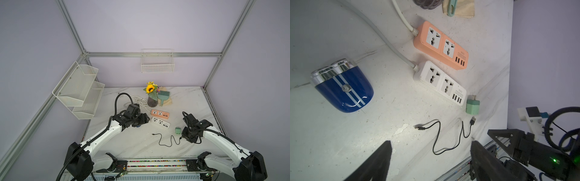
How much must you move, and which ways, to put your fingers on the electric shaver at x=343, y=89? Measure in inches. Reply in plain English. Relative to the gripper's fingertips, the electric shaver at x=343, y=89 is positioned 5.0 inches left, 0.9 inches up and 2.6 inches forward.
